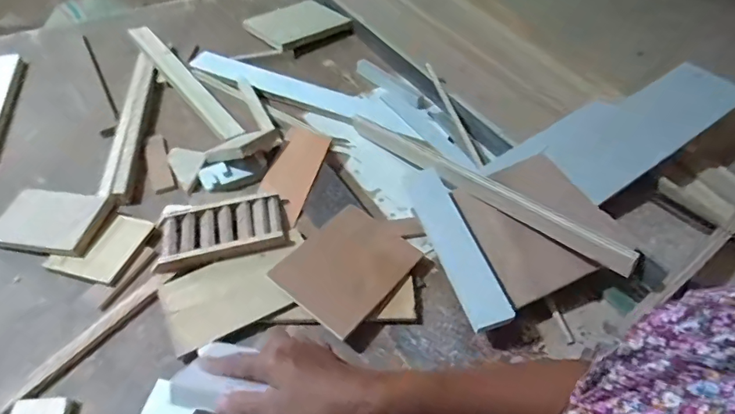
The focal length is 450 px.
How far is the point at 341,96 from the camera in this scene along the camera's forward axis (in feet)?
2.83

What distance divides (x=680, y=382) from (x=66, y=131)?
37.21 inches

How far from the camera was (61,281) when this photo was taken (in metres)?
0.60

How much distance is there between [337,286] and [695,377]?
416 mm

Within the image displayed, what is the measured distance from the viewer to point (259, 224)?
624 millimetres

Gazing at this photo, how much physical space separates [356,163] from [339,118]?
0.13 metres

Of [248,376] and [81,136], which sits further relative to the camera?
[81,136]

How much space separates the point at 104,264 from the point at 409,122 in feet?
1.77

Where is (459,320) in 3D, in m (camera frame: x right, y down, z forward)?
(0.117, 0.146, 0.577)

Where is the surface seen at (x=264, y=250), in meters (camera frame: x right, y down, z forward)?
(-0.139, 0.059, 0.610)

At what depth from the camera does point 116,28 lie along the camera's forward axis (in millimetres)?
1069

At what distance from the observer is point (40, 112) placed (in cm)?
85.1

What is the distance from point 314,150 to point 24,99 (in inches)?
23.56

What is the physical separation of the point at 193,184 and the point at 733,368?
68.0 centimetres

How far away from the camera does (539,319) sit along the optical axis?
22.73 inches

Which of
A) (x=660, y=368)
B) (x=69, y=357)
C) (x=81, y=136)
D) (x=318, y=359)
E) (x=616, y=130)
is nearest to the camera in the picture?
(x=660, y=368)

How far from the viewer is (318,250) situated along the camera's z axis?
617 mm

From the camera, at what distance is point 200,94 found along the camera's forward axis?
84.4 cm

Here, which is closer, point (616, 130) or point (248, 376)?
point (248, 376)

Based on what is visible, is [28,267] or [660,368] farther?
[28,267]

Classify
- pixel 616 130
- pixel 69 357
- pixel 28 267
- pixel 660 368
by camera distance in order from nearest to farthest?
pixel 660 368 < pixel 69 357 < pixel 28 267 < pixel 616 130

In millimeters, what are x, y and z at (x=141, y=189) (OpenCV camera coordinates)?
(-355, -28, 708)

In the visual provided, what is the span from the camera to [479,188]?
644 millimetres
